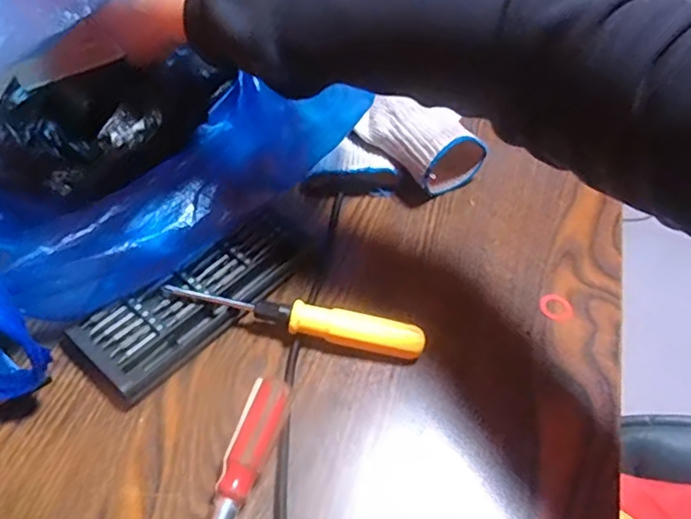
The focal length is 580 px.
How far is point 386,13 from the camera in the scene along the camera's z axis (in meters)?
0.260

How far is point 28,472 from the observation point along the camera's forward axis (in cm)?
29.5

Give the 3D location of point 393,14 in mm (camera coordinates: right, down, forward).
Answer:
(22, -109, 259)

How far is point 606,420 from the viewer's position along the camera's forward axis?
1.081 feet

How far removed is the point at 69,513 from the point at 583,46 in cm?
31.5

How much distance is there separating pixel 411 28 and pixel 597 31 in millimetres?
78

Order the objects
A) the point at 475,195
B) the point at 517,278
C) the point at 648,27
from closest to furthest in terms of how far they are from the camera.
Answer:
1. the point at 648,27
2. the point at 517,278
3. the point at 475,195

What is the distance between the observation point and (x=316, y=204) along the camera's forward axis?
417 millimetres

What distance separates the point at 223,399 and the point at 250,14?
0.205m

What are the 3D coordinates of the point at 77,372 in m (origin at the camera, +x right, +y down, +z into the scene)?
(-0.153, 0.064, 0.330)

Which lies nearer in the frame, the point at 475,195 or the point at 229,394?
the point at 229,394

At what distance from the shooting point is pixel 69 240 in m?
0.302

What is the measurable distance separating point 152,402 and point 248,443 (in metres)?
0.068

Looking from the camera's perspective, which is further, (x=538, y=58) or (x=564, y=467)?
(x=564, y=467)

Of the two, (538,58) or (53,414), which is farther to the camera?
(53,414)

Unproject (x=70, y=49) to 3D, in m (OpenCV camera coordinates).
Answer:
(-0.186, -0.142, 0.391)

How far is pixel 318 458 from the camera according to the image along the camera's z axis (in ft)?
1.016

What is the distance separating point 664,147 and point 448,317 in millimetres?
178

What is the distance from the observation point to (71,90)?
385 mm

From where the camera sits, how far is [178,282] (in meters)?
0.358

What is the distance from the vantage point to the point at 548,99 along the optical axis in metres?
0.243

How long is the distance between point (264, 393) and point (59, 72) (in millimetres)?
263

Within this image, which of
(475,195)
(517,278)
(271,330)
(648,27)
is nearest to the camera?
(648,27)
